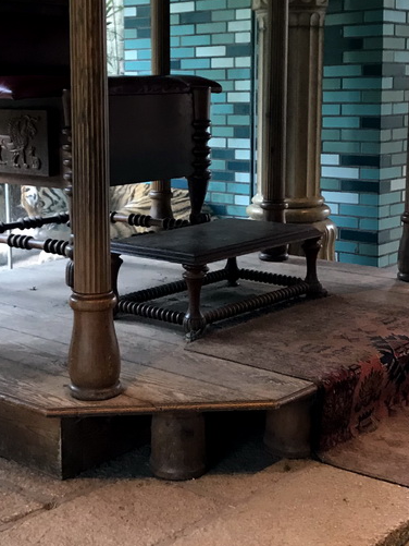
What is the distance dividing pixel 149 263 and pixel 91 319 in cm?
165

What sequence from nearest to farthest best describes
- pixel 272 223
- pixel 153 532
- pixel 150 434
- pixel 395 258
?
pixel 153 532, pixel 150 434, pixel 272 223, pixel 395 258

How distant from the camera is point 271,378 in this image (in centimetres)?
239

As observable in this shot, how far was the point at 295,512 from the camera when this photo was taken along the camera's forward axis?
6.86 feet

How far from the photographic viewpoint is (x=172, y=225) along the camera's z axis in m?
3.65

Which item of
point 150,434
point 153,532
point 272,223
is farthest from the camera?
point 272,223

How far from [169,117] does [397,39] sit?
234 centimetres

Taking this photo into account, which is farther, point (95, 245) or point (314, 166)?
point (314, 166)

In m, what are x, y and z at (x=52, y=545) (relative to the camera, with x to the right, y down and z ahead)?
(-0.32, 0.56, 1.92)

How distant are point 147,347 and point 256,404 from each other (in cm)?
53

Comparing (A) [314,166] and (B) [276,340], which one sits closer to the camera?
(B) [276,340]

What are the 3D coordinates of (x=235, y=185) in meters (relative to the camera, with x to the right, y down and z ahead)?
(0.19, -0.54, 5.63)

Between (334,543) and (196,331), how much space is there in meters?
0.93

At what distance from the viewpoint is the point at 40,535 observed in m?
1.95

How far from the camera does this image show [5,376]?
2.38m

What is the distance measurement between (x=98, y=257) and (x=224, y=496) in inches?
24.8

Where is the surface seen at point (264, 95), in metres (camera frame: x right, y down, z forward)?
(0.25, -0.74, 3.79)

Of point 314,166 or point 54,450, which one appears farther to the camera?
point 314,166

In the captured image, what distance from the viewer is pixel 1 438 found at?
7.69 ft

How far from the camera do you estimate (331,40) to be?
5166 mm

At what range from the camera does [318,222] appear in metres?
4.40

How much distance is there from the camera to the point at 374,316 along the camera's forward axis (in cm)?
299

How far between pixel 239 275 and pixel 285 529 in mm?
1487
